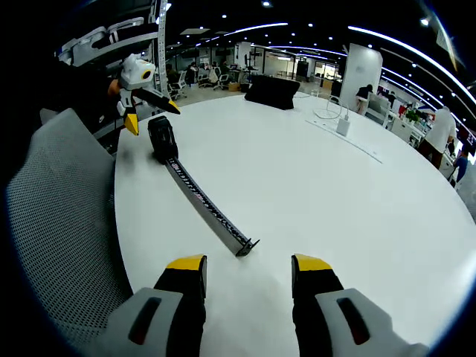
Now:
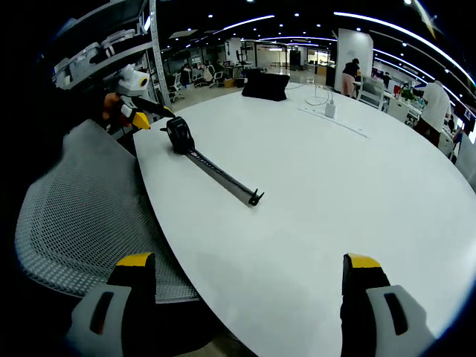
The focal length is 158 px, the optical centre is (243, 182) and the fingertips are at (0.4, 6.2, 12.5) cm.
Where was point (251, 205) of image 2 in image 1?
[240, 255]
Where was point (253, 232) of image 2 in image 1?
[236, 293]
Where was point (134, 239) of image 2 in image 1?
[91, 257]
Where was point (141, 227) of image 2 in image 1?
[100, 245]
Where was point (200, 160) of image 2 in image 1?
[180, 176]
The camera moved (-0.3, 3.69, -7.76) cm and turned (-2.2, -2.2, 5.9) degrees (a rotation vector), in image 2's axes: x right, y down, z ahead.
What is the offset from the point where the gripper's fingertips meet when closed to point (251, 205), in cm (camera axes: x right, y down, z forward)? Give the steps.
Match in image 1: (240, 255)
Lens distortion: too large to triangulate
Depth by eye ≈ 24.7 cm
Right of the camera = (x - centre x) · depth / focal length = (251 - 243) · 24.7 / 158 = 1.3 cm
Down from the camera = (y - centre y) · depth / focal length = (205 - 182) · 24.7 / 158 = 3.6 cm
Offset = (right, down, depth) - fingertips = (1.3, 3.6, 24.7) - (0.4, 6.2, 12.5) = (0.9, -2.6, 12.2) cm
Would closing now pinch that exact spot? no
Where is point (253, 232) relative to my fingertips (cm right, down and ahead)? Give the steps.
Match in image 1: (236, 293)
Lens distortion: too large to triangulate
Depth by eye ≈ 21.3 cm
Right of the camera ≈ 1.3 cm
Down from the camera ≈ 6.9 cm
Offset = (right, down, depth) - fingertips = (1.3, 6.9, 21.3) - (0.4, 6.2, 12.5) = (0.9, 0.7, 8.8) cm
Would closing now pinch that exact spot? no
